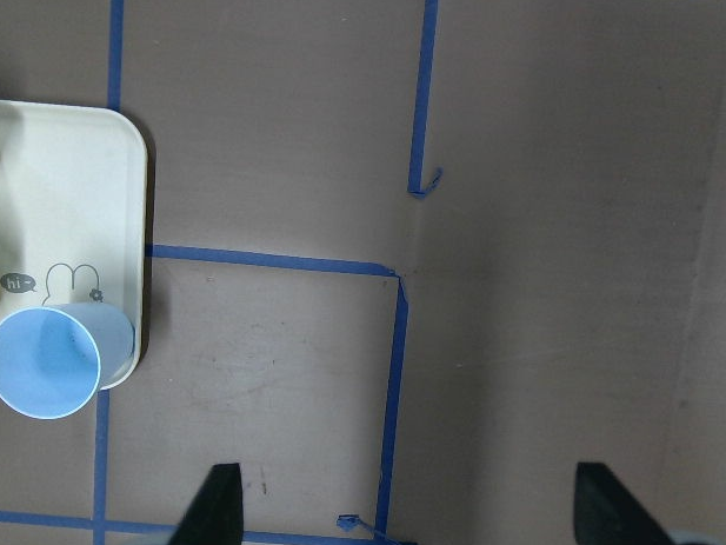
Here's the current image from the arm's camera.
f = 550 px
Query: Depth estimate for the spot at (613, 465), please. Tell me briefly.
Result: 46.2 cm from the camera.
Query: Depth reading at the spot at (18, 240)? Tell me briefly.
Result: That's 44.1 cm.
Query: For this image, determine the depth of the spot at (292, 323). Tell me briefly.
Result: Looks like 44.9 cm.
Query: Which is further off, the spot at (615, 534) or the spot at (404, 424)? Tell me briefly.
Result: It would be the spot at (404, 424).
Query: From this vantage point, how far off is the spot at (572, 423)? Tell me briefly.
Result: Depth: 45.8 cm.
